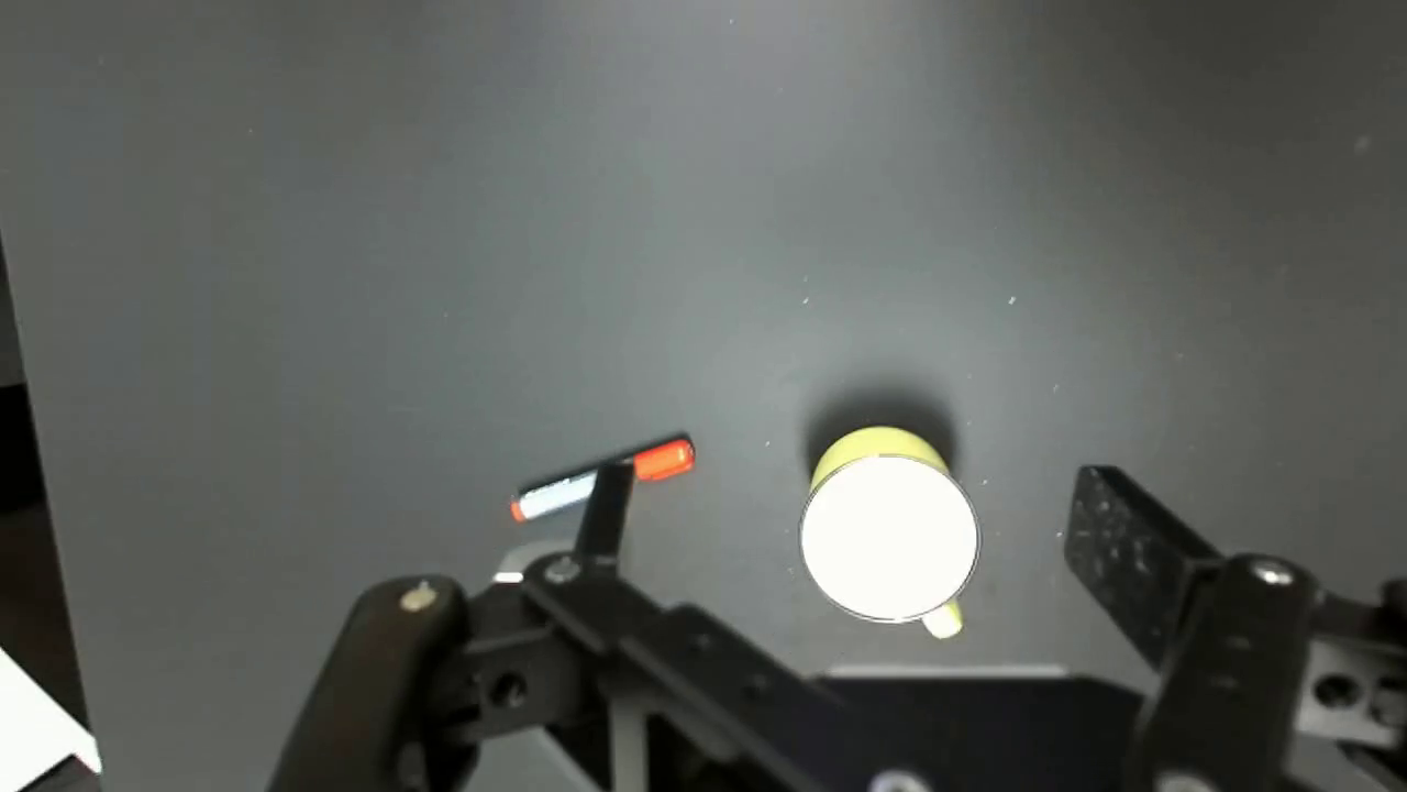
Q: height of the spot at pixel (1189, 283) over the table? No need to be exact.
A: about 0 cm
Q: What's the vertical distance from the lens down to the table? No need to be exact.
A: about 50 cm
